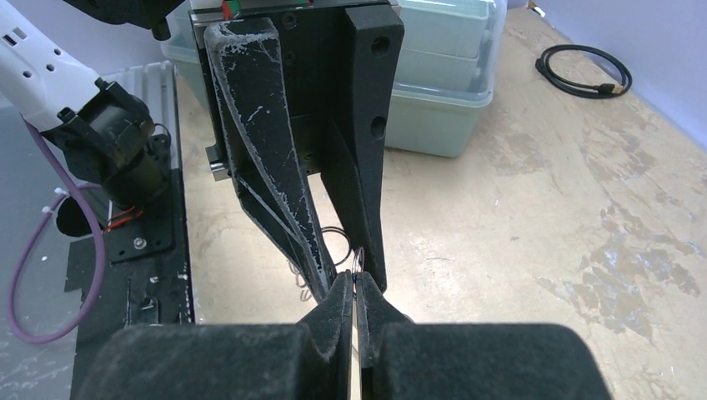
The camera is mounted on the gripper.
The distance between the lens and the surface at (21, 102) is 31.9 cm.
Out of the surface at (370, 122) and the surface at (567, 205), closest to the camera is the surface at (370, 122).
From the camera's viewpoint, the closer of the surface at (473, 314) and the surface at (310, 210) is the surface at (310, 210).
